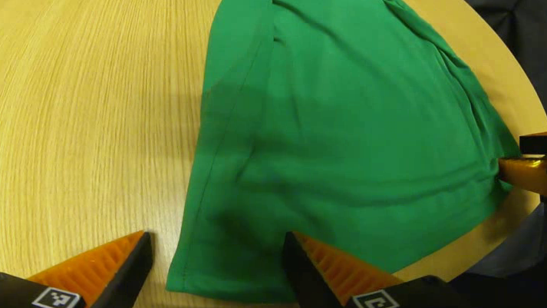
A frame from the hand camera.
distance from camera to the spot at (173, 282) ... 10.9 cm
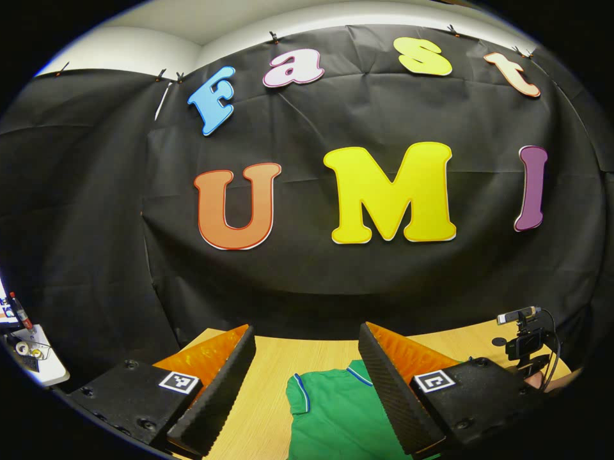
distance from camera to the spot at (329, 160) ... 50.5 cm
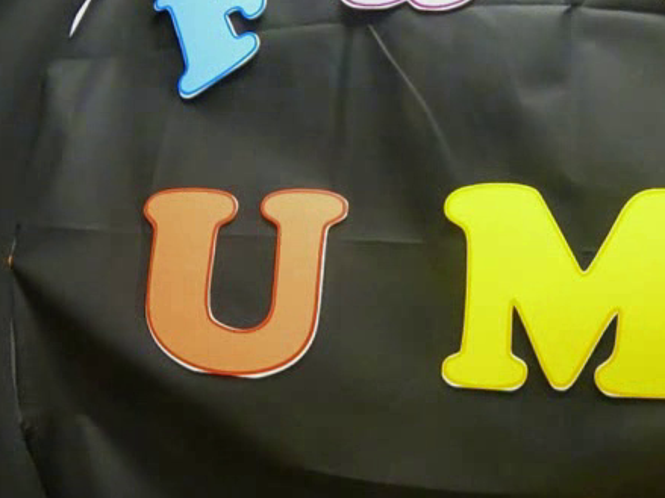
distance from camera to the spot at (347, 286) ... 49.3 cm
